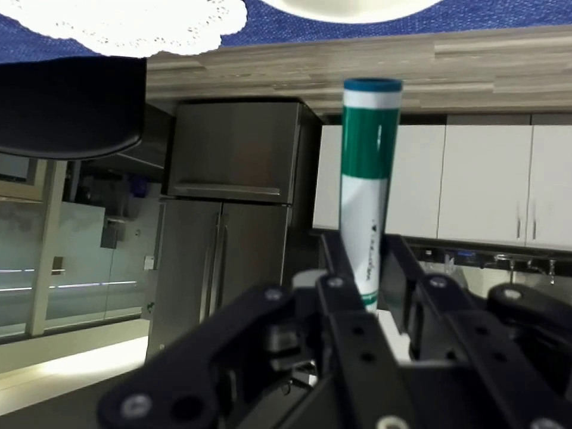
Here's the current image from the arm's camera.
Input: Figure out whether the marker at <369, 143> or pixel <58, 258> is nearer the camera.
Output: the marker at <369, 143>
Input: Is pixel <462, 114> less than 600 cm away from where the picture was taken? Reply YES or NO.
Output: YES
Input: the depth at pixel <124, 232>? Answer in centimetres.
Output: approx. 583.1 cm
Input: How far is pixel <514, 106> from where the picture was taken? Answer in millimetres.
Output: approx. 2633 mm
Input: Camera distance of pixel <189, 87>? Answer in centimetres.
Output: approx. 284.9 cm
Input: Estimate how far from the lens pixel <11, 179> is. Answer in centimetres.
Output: approx. 447.7 cm
